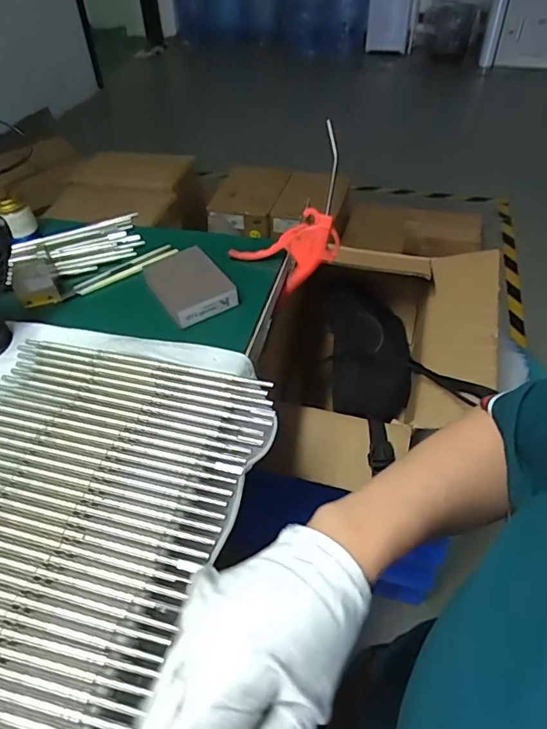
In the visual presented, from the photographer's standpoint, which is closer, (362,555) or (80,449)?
(362,555)

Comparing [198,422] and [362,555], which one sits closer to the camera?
[362,555]

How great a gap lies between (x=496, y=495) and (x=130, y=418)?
0.29 metres

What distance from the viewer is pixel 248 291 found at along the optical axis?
1.967ft

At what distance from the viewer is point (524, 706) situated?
0.20 m

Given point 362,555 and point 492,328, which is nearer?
point 362,555

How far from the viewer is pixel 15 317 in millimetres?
557

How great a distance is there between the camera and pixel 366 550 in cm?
28.9

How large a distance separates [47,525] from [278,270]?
14.00 inches

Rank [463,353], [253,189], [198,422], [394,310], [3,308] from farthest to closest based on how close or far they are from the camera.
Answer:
[253,189]
[394,310]
[463,353]
[3,308]
[198,422]

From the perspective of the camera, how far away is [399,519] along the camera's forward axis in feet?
1.01

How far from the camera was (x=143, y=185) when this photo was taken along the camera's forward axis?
4.474ft

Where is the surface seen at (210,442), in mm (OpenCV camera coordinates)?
(-52, 64, 417)

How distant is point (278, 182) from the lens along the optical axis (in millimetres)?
1312

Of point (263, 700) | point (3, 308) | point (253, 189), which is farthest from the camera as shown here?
point (253, 189)

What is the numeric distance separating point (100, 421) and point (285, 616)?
255 mm

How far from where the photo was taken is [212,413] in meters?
0.44

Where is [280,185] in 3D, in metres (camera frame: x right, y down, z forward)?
(0.019, -0.464, 1.308)

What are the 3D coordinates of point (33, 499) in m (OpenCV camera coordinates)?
(-0.184, 0.104, 0.389)

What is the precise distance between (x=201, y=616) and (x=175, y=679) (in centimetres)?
3.1

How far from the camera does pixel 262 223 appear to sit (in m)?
1.38

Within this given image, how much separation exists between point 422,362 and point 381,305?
19.3 cm

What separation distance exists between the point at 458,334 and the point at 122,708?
567 millimetres
